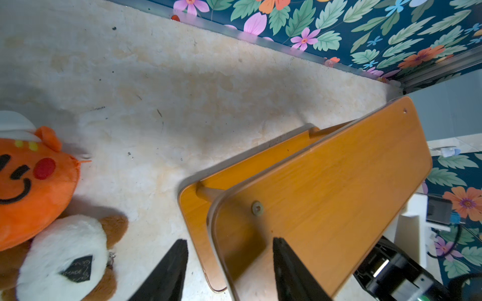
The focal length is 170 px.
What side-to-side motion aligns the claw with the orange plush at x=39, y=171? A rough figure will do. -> 16 centimeters to the left
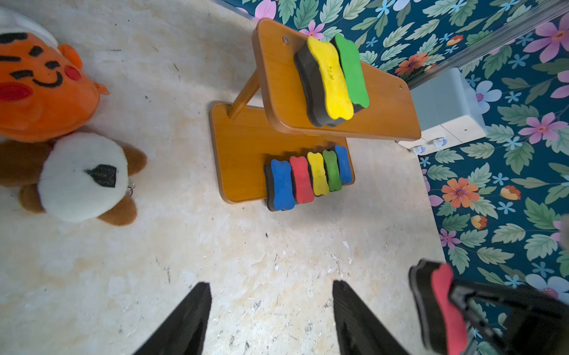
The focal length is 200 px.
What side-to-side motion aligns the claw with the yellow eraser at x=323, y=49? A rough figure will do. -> 4 centimeters to the right
